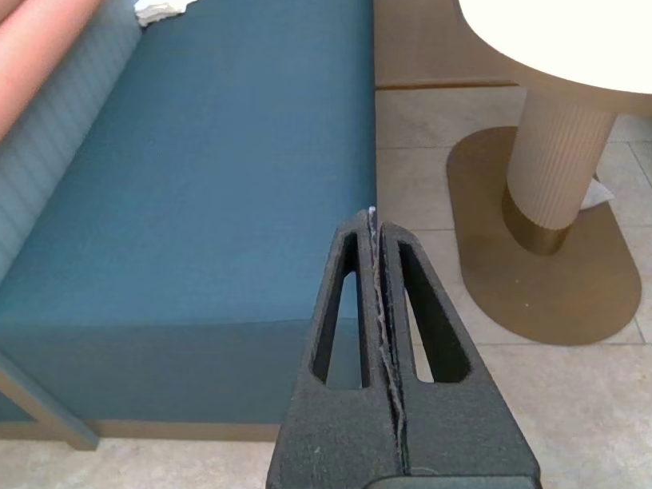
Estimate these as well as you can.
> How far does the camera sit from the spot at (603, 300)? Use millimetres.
1080 mm
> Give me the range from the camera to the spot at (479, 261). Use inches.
46.0 in
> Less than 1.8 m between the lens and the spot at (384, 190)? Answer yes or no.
Yes
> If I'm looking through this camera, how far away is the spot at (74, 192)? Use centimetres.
78.2 cm
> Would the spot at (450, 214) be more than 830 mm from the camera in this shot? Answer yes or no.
Yes
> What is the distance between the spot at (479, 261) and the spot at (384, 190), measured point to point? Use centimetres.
30.8 cm
